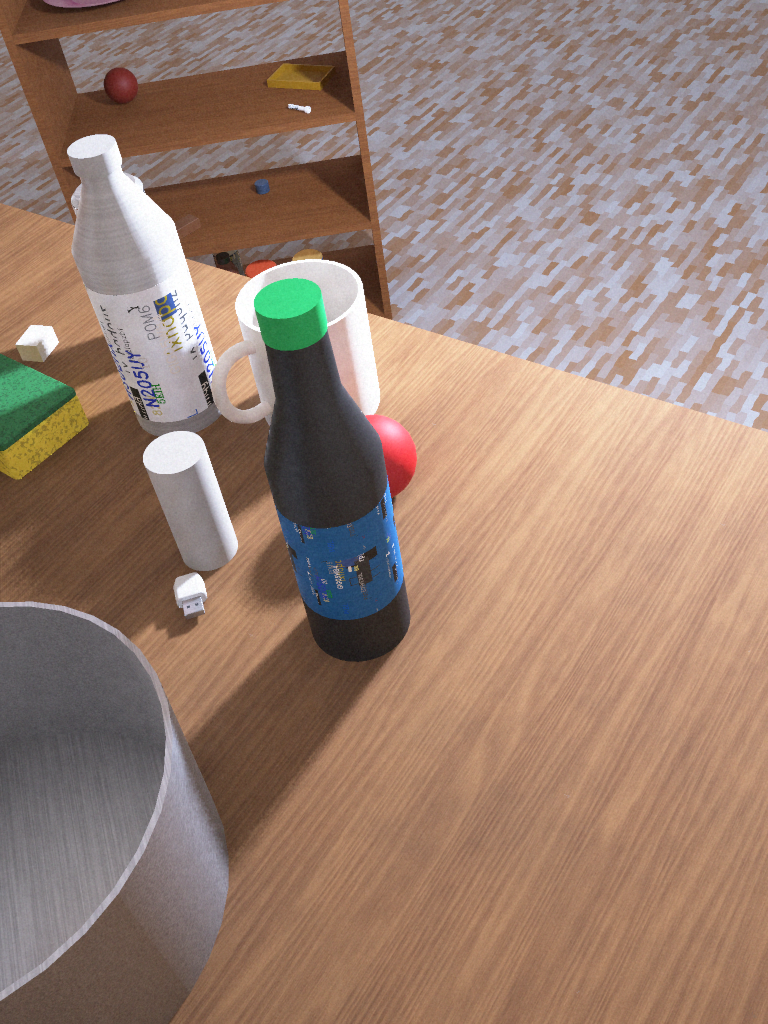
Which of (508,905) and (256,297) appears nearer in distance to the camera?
(256,297)

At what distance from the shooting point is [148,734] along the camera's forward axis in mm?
548

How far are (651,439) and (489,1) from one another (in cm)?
316.2

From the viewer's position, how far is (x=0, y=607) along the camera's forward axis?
0.493 meters

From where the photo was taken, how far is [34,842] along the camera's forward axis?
527mm

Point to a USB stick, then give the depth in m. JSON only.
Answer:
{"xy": [190, 594], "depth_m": 0.623}

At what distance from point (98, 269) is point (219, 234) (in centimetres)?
150.4

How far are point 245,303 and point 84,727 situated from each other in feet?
0.997

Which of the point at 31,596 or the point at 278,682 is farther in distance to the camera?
the point at 31,596

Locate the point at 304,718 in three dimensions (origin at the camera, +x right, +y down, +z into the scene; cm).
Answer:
(-4.4, 11.5, 56.3)

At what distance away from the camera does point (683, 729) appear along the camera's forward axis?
0.531 m

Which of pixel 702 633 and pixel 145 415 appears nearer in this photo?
pixel 702 633

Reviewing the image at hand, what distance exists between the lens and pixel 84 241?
63.9 cm

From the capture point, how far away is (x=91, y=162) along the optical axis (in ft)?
1.994

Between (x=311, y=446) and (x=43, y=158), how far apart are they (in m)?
2.859

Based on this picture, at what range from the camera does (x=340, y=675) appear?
1.904 feet

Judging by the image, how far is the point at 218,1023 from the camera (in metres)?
0.458

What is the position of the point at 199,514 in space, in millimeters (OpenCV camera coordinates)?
(-112, 2, 613)

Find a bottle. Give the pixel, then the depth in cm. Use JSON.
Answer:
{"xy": [141, 293], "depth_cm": 65.4}
